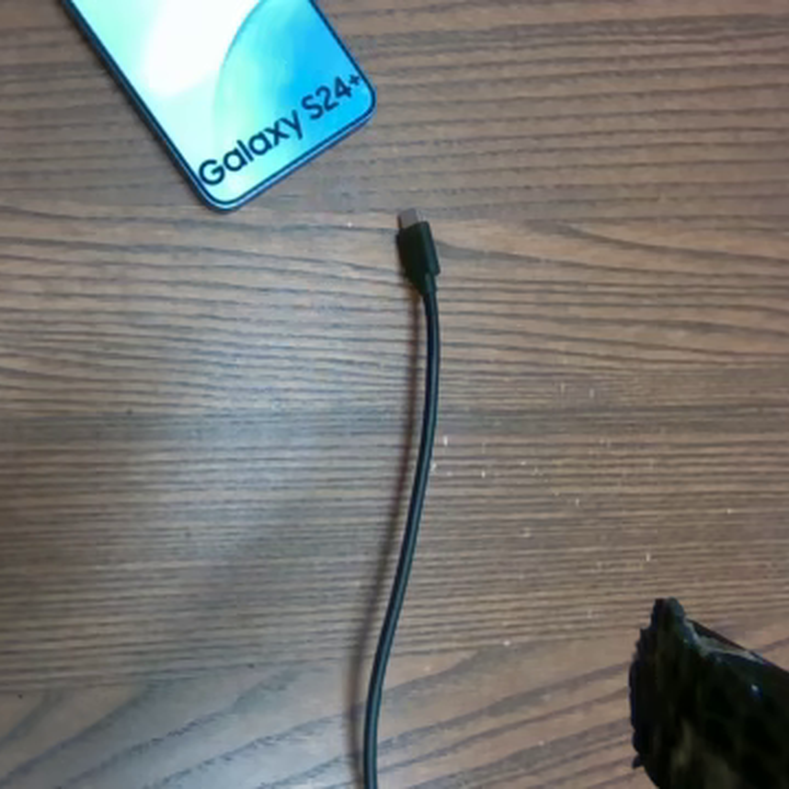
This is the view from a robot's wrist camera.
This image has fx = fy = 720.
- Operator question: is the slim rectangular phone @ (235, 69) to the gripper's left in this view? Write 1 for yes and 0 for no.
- 1
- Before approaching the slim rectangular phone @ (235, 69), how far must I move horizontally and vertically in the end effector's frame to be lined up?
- Left: 2.5 centimetres; up: 6.5 centimetres.
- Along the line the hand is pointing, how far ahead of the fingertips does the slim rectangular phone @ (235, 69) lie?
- Approximately 20.4 centimetres.
